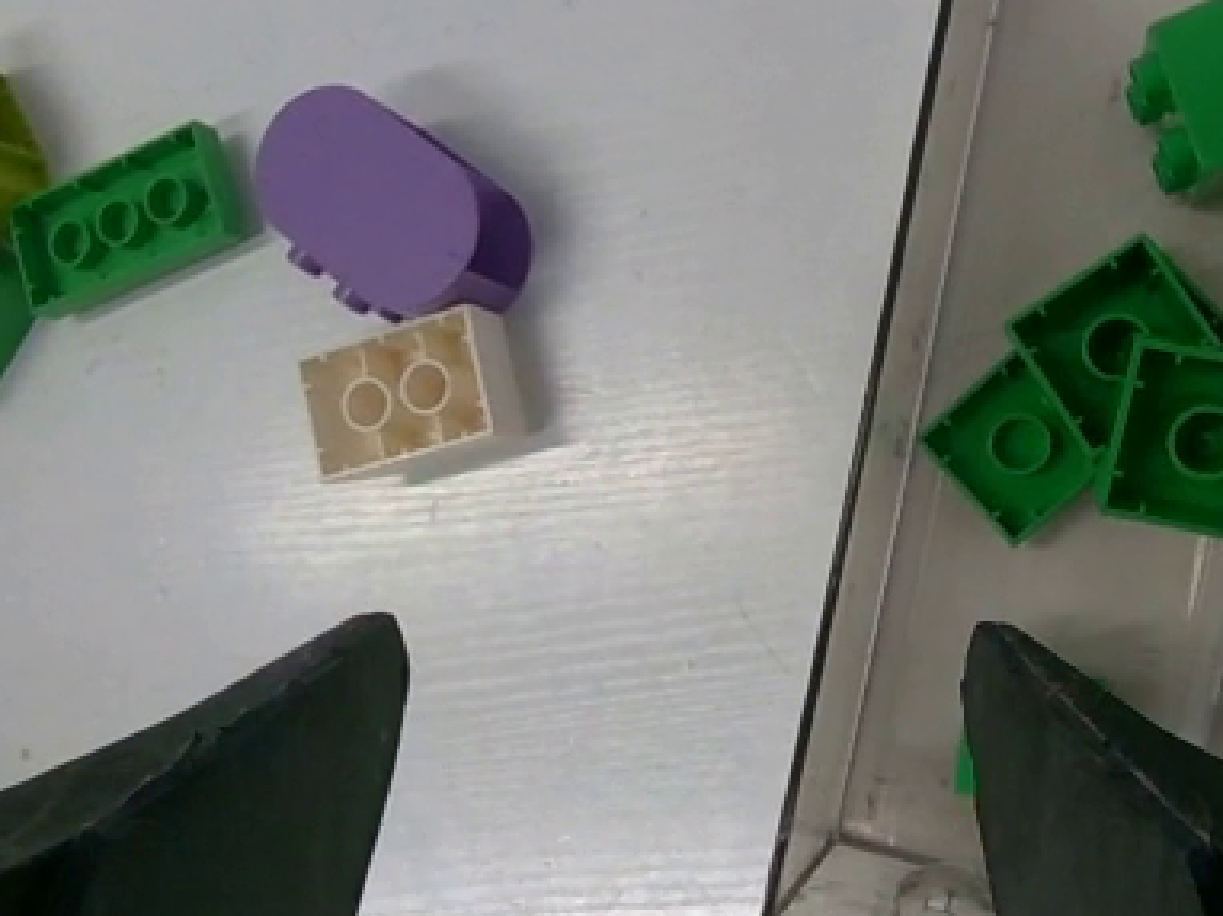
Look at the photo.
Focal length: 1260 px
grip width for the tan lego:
1.2 inches
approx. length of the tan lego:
2.0 inches
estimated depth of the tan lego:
11.7 inches
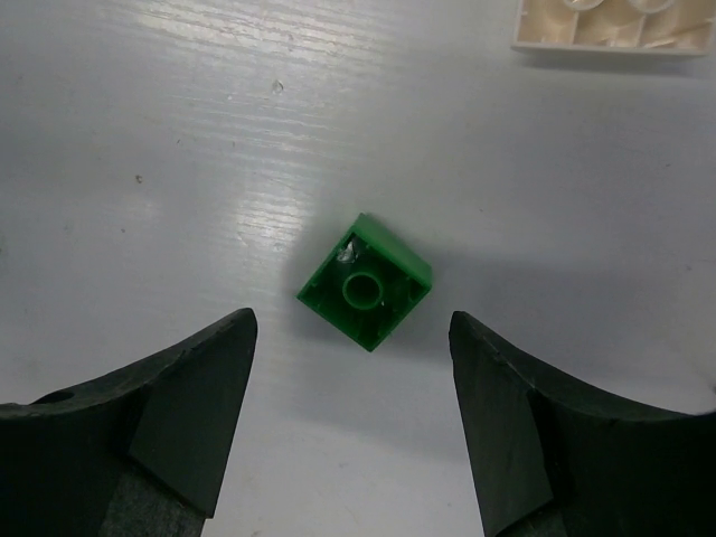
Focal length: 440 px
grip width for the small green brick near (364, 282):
1.3 inches
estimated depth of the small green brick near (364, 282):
5.8 inches
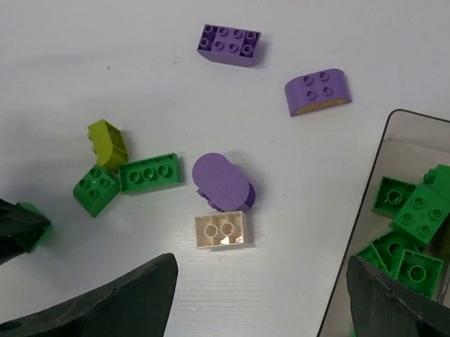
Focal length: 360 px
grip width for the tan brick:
1.2 inches
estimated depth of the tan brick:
13.6 inches
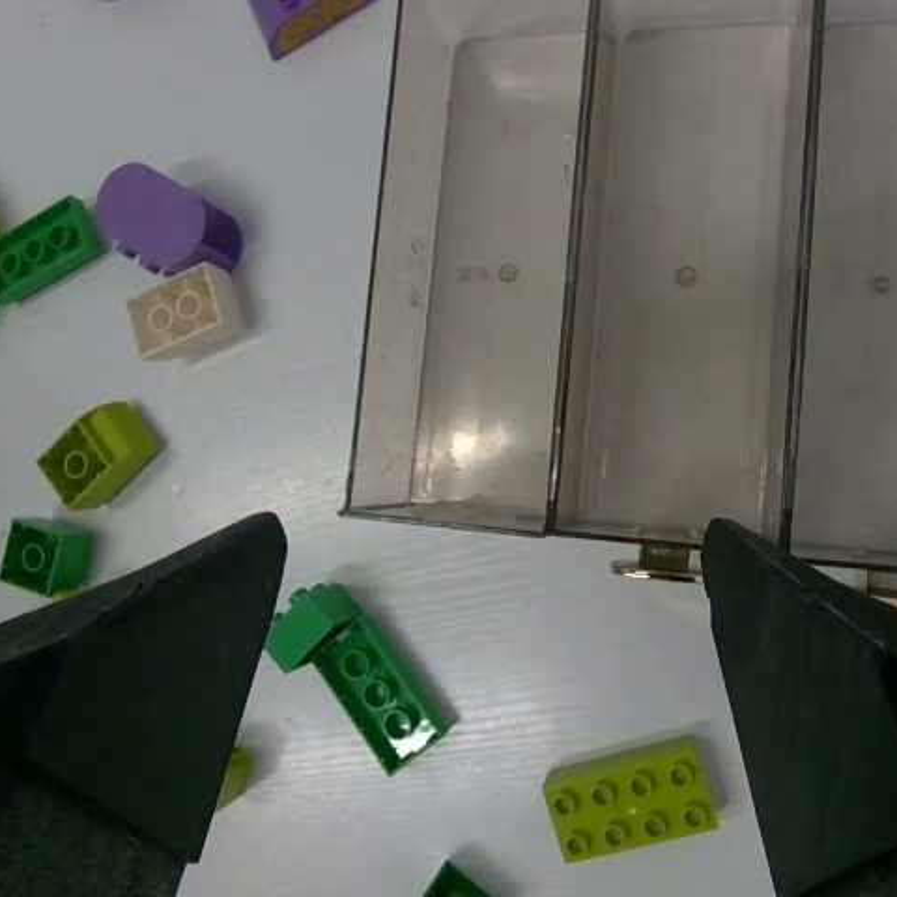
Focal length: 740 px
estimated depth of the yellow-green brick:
11.5 inches
